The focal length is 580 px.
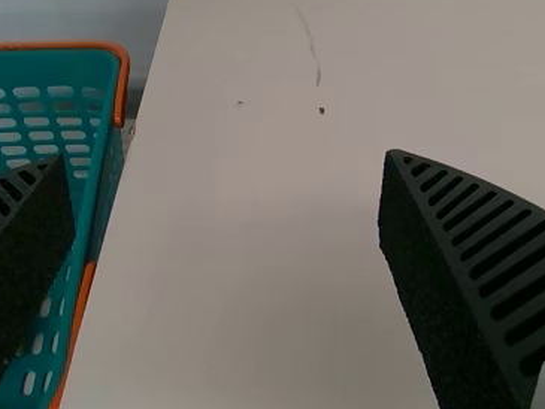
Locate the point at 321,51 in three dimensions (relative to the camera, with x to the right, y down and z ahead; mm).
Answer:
(38, -120, 448)

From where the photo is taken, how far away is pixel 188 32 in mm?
461

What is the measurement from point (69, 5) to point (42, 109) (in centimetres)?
16.4

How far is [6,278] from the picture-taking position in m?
0.105

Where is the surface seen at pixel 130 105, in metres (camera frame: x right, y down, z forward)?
(-0.152, -0.107, 0.617)

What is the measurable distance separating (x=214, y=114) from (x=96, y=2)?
1.116 ft

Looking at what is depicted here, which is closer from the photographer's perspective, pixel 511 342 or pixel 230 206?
pixel 511 342

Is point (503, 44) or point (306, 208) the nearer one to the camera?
point (306, 208)

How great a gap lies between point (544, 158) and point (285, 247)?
0.607ft

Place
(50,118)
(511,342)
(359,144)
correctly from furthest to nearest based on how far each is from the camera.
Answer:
(50,118) → (359,144) → (511,342)

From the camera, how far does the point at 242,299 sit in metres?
0.320

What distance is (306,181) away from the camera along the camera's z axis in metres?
0.370

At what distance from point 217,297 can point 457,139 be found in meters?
0.196

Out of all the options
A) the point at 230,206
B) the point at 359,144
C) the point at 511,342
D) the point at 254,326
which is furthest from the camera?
the point at 359,144

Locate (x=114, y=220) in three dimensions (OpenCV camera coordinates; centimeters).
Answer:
(-9.5, 0.9, 34.9)

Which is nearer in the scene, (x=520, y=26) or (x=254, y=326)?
(x=254, y=326)

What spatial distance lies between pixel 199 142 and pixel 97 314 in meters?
0.133

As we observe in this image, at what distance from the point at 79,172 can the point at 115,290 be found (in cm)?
33.9

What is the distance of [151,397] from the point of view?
0.288 meters

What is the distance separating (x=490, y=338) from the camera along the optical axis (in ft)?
0.272

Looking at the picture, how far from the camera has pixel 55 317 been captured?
0.559 m

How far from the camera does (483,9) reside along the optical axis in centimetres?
48.4

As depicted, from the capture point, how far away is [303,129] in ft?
1.305
